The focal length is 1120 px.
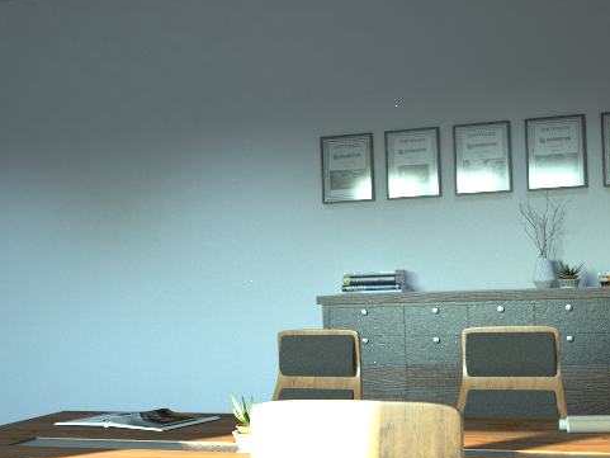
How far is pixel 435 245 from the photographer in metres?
7.92

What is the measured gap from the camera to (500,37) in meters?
7.83

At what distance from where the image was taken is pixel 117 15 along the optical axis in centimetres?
877

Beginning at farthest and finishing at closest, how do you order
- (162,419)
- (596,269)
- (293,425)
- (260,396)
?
(260,396) → (596,269) → (162,419) → (293,425)

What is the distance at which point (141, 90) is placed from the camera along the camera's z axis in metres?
8.68

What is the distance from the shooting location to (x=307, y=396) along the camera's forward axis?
4972 millimetres

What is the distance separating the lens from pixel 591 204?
7.60 meters

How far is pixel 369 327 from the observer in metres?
7.29

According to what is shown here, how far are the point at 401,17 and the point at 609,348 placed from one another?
275 centimetres

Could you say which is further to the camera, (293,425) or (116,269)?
(116,269)

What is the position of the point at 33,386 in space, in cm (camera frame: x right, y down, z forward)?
(-220, 127, 891)

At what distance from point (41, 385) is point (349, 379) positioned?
463 cm

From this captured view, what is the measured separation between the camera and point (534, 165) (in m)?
7.70

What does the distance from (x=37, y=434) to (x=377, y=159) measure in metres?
4.40

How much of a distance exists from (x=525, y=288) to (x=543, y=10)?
73.2 inches

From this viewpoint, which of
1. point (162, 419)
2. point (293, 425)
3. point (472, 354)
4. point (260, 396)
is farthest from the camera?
point (260, 396)

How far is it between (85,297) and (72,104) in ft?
5.05

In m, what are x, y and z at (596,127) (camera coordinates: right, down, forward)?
(1.90, -0.66, 7.61)

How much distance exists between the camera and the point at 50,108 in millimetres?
8936

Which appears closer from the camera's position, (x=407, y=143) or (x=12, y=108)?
(x=407, y=143)

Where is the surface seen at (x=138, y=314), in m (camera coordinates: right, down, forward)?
(-1.29, 0.66, 8.63)

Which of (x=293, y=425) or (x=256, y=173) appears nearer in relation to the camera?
(x=293, y=425)

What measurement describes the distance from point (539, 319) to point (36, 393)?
416 cm
